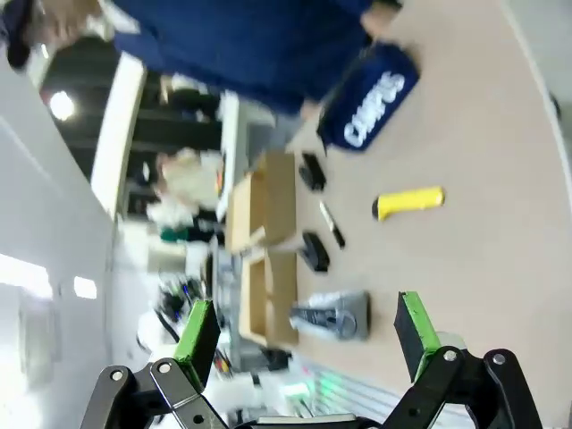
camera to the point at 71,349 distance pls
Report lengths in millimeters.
3431 millimeters
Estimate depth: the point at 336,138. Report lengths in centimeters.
55.6 centimeters
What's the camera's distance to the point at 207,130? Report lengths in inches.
243.0 inches
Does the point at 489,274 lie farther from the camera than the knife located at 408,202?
no
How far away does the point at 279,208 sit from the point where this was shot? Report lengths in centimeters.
86.8 centimeters
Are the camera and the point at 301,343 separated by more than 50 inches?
no
